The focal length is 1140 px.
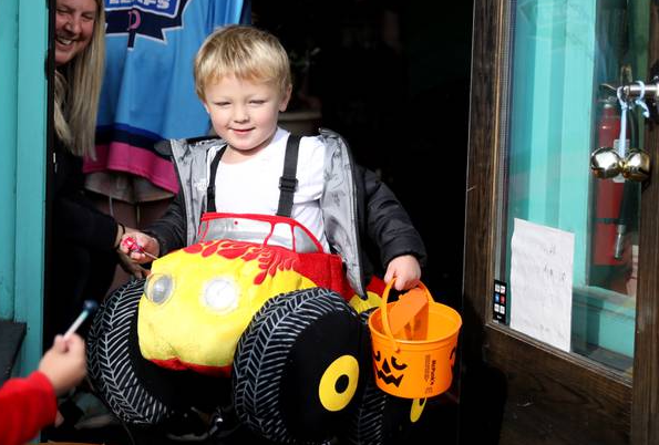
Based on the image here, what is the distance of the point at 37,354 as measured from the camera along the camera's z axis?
3.26m

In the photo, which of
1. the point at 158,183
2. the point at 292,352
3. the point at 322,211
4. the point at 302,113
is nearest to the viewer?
the point at 292,352

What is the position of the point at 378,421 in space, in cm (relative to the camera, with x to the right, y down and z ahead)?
(12, 49, 283)

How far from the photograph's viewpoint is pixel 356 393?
9.06ft

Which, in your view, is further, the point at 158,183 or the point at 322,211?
the point at 158,183

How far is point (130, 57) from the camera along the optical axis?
429 cm

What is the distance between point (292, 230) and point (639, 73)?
3.13ft

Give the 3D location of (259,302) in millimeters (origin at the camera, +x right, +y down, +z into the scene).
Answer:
(-167, 193, 2738)

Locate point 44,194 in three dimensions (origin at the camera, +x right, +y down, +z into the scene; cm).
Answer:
(-81, -8, 322)

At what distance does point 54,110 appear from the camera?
3535mm

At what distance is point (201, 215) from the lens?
10.4ft

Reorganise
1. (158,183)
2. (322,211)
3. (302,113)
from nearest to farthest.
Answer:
(322,211) < (158,183) < (302,113)

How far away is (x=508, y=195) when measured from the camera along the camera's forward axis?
3.43 metres

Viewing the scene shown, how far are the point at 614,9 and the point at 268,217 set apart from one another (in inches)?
41.5

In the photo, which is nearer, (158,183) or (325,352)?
(325,352)

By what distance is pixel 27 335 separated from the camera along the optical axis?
10.6 ft

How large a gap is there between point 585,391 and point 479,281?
66 cm

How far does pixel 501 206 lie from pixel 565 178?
25cm

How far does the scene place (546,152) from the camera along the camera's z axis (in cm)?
333

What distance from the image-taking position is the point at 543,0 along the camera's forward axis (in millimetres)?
3331

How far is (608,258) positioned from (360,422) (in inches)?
31.6

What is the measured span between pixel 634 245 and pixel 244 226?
99 centimetres

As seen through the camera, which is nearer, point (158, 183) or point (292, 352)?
point (292, 352)
